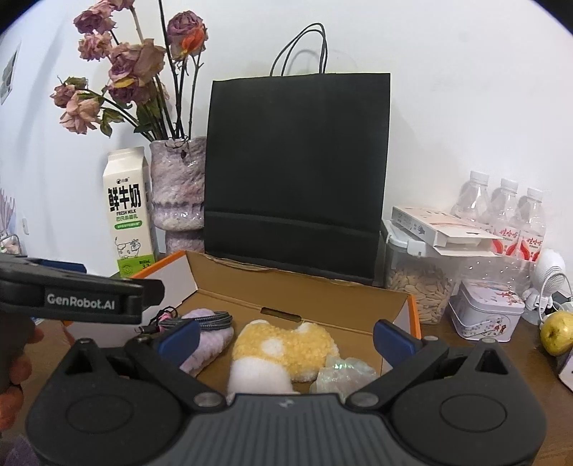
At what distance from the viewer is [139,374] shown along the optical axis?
72 mm

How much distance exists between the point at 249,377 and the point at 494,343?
0.573 ft

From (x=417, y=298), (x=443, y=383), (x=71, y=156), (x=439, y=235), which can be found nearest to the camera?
(x=443, y=383)

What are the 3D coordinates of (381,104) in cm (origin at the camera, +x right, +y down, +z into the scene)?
(10.4, -17.1, 24.8)

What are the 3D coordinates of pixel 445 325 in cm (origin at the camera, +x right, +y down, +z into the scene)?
(23.0, 9.8, 33.1)

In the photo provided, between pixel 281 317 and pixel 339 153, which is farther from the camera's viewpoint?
pixel 281 317

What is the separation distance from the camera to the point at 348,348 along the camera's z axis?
29.7cm

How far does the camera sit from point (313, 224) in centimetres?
33.6

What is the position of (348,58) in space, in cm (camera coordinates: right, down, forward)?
(9.7, -31.9, 32.9)

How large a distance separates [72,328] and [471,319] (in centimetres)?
46.9

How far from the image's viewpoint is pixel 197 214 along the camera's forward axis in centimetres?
38.7

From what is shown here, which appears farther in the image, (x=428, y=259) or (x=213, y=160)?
(x=213, y=160)

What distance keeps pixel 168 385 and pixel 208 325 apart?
21.1 centimetres

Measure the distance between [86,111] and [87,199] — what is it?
1.498ft

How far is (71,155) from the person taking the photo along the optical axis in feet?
1.899

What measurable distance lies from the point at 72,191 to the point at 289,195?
76.8cm

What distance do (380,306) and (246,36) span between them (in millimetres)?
495

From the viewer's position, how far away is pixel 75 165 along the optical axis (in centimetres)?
58.6

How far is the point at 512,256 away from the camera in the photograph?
312 millimetres

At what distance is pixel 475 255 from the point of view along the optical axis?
25.3 centimetres

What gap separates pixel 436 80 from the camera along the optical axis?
0.300 metres

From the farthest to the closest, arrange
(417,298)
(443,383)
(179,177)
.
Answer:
(179,177) > (417,298) > (443,383)

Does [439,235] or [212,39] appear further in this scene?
[212,39]
